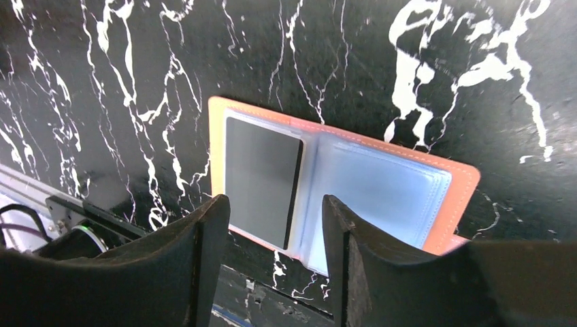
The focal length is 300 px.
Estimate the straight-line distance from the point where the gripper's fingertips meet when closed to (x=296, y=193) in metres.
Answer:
0.04

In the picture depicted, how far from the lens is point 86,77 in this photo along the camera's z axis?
24.9cm

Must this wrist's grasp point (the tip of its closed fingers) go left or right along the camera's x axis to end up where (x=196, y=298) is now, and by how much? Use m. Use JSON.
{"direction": "left", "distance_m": 0.021}

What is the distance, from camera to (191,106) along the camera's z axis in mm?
208

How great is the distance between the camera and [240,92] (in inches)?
7.27

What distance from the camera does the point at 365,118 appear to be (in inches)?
6.14

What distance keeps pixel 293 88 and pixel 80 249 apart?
0.31 meters

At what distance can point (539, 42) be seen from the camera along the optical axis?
11.3 centimetres

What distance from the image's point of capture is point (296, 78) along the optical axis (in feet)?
0.54

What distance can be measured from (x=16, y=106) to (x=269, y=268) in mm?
336

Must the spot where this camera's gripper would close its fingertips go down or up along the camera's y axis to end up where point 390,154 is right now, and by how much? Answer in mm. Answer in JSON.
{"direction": "up", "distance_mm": 24}

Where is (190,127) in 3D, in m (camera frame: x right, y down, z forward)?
(-0.073, -0.029, 0.217)

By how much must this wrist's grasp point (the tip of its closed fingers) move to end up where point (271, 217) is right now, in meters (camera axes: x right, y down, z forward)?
(-0.004, 0.018, 0.056)

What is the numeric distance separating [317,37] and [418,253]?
0.383 ft

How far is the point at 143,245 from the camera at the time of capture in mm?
82

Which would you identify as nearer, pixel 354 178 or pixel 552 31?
pixel 552 31

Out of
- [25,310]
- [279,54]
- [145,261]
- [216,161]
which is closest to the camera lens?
[25,310]

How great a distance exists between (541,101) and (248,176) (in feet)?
0.52

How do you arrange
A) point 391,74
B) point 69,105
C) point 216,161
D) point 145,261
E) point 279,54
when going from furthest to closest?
point 69,105 > point 216,161 > point 279,54 > point 391,74 > point 145,261

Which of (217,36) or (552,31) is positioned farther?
(217,36)

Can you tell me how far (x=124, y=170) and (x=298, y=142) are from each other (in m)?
0.20

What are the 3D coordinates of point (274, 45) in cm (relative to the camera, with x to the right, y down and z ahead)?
(-0.8, -6.7, 16.2)

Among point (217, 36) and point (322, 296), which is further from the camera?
point (322, 296)

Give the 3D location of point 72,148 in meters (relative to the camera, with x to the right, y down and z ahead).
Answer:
(-0.229, -0.019, 0.308)

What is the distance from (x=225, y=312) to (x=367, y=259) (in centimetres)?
28.4

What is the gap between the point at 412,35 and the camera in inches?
5.16

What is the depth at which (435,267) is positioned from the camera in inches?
1.60
